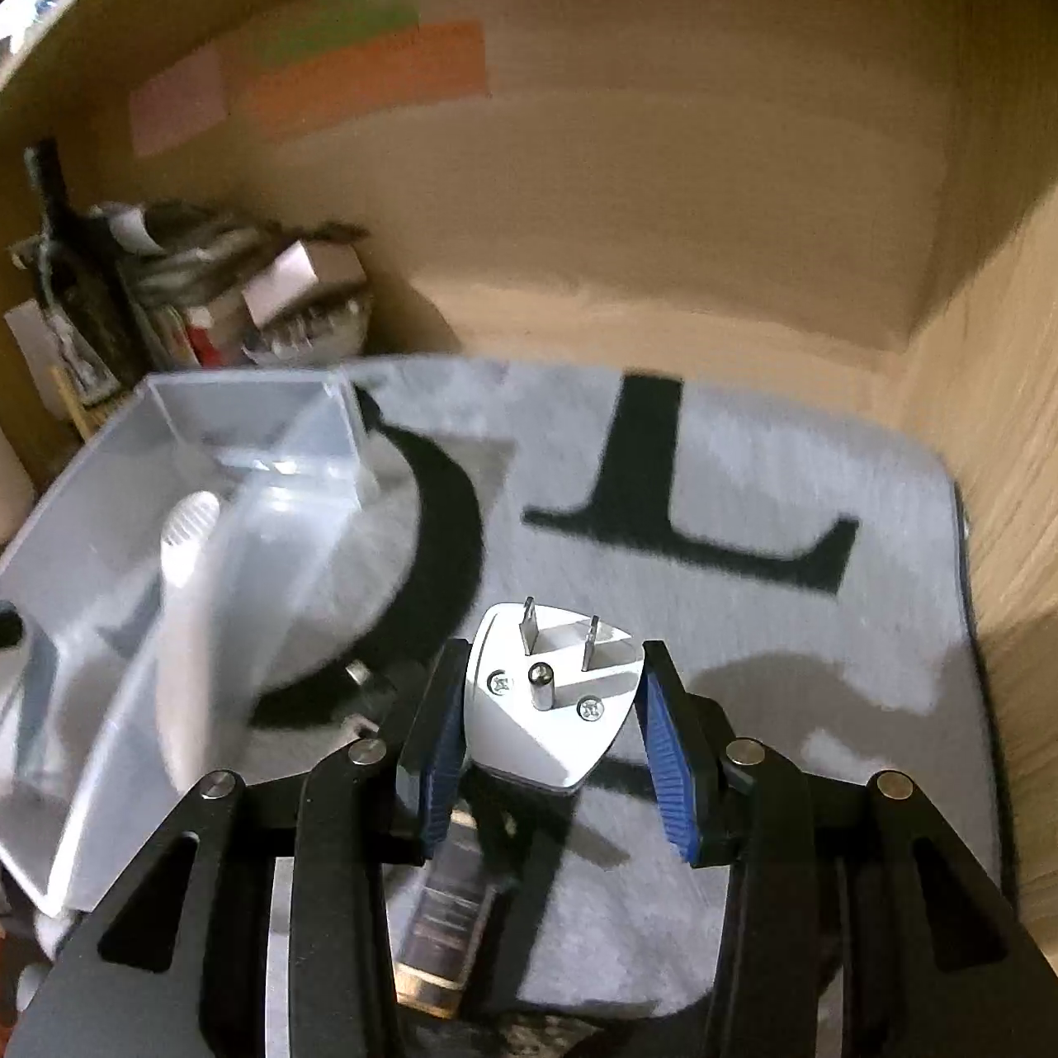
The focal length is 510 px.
[request] Hey, how wide's the plug at [545, 720]?
[reply] ~3.6 centimeters
[request] The plug at [545, 720] or the mat at [813, 646], which one's closer?
[reply] the plug
[request] Tell me how far it is between the plug at [545, 720] and the mat at [813, 646].
[reply] ~15.7 centimeters
